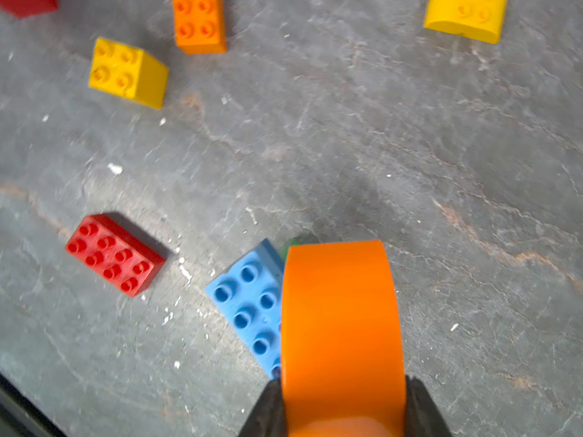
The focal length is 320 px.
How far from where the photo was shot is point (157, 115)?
0.934ft

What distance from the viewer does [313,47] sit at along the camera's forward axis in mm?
264

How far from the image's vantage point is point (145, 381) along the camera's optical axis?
311 mm

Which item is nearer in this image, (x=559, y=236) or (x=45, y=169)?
(x=559, y=236)

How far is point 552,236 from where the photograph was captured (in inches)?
10.03

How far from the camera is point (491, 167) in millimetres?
255

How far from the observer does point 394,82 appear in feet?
0.85

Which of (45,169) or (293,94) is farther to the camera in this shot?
(45,169)

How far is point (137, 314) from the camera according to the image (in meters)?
0.30

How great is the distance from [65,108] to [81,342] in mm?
184

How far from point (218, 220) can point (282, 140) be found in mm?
84

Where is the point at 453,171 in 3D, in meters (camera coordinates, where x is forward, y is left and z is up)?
(0.260, -0.143, 0.039)

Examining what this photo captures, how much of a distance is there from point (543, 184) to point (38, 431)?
0.49m

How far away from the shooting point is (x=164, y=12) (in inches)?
10.83

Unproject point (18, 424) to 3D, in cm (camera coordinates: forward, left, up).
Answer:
(32.9, 23.4, -17.0)

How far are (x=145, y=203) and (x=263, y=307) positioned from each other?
0.562ft

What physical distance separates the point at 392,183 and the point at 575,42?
0.19 metres

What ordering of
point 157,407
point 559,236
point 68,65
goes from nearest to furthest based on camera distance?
point 559,236 → point 68,65 → point 157,407

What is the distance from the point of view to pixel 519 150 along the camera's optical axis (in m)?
0.25

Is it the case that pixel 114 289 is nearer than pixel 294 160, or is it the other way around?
pixel 294 160

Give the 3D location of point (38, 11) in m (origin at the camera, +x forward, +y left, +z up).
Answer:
(0.283, 0.191, 0.150)

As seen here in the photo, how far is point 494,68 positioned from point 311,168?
6.94 inches

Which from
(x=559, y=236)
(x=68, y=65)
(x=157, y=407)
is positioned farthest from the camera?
(x=157, y=407)
